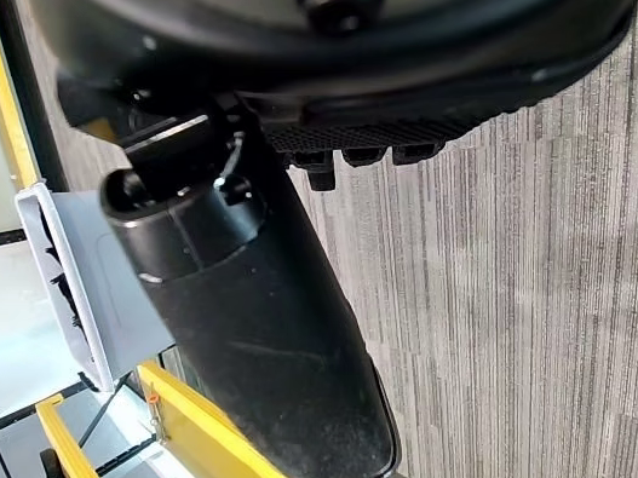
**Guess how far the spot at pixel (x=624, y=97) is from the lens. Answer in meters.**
approx. 0.469 meters

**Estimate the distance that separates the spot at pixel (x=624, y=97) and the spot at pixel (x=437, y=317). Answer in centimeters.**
approx. 45.7 centimeters

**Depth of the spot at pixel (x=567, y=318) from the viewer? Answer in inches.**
approx. 22.7 inches

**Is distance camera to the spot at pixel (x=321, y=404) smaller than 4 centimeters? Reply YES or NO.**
NO

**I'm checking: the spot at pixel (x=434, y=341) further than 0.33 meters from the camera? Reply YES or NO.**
YES

